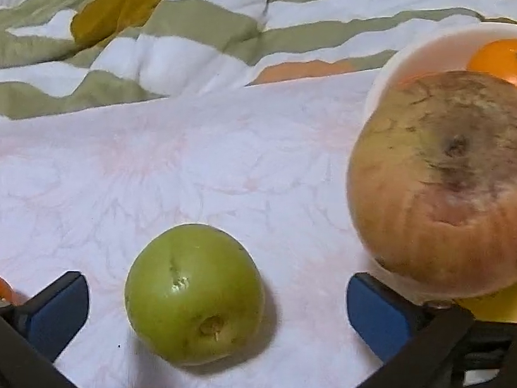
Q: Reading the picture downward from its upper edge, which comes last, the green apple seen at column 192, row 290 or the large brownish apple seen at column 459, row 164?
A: the green apple
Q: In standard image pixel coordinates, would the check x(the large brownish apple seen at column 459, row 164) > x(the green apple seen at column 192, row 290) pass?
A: yes
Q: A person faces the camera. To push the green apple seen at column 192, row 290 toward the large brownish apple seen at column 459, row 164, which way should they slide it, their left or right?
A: left
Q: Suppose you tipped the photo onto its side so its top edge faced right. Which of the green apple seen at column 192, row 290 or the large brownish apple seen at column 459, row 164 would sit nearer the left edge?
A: the green apple
